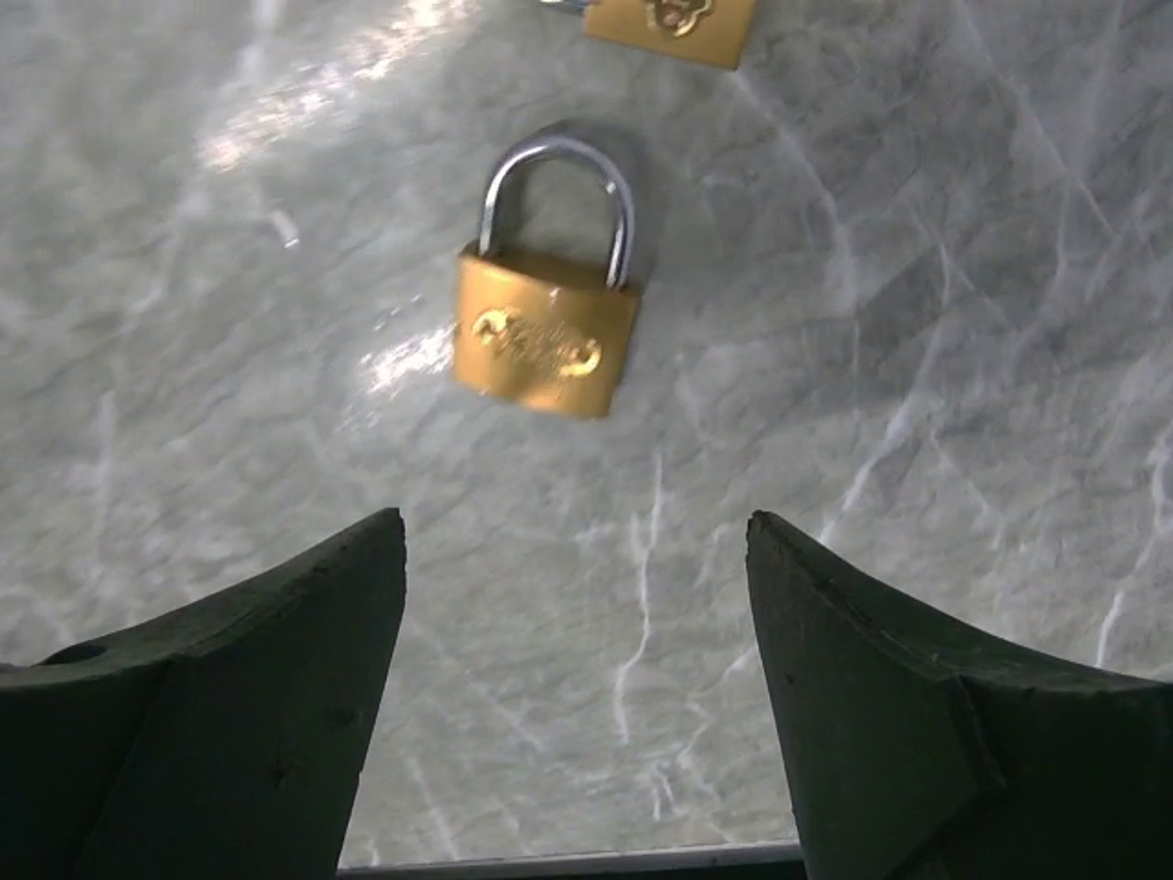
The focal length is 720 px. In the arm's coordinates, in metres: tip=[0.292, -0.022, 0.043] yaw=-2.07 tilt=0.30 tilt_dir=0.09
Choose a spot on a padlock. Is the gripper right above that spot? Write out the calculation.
Padlock: at (547, 334)
Where the gripper would land: (603, 430)
Error right in the image ~ -0.009 m
Error up in the image ~ 0.031 m
Image right, in the arm's axes = (cos(yaw), sin(yaw)) = (cos(-2.07), sin(-2.07)) = (-0.479, -0.878)
Image up, in the arm's axes = (-sin(yaw), cos(yaw)) = (0.878, -0.479)
Move = error right * image right + error up * image up = -0.009 * (-0.479, -0.878) + 0.031 * (0.878, -0.479) = (0.032, -0.007) m
New position = tip + move = (0.292, -0.022) + (0.032, -0.007) = (0.324, -0.029) m
Length of the move = sqrt(0.032**2 + (-0.007)**2) = 0.033 m
Lined up (within 0.02 m)? 0.033 >= 0.02, so no
